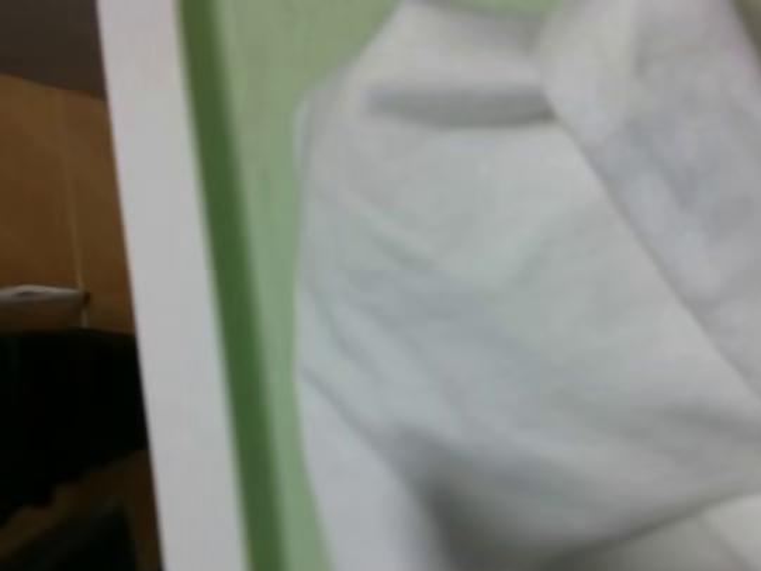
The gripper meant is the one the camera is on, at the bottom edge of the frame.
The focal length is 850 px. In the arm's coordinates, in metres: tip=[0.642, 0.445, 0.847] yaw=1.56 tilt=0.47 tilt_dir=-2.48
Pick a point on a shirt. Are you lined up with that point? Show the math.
Shirt: pixel (535, 366)
Where the gripper would land: (591, 440)
Error right in the image ≈ -0.015 m
Error up in the image ≈ 0.019 m
Image right, in the arm's axes = (cos(yaw), sin(yaw)) = (cos(1.56), sin(1.56)) = (0.011, 1.000)
Image up, in the arm's axes = (-sin(yaw), cos(yaw)) = (-1.000, 0.011)
Move = error right × image right + error up × image up = -0.015 × (0.011, 1.000) + 0.019 × (-1.000, 0.011) = (-0.019, -0.015) m
New position = tip + move = (0.642, 0.445) + (-0.019, -0.015) = (0.623, 0.430) m
Distance to move = √((-0.019)² + (-0.015)²) = 0.024 m
Lined up (within 0.02 m)? 0.024 ≥ 0.02, so no
